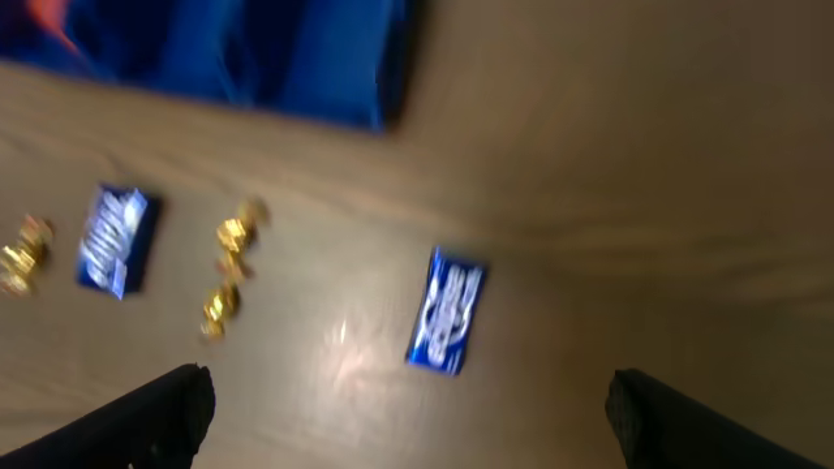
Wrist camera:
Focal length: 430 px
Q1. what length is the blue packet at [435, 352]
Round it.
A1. I'd say 7 centimetres.

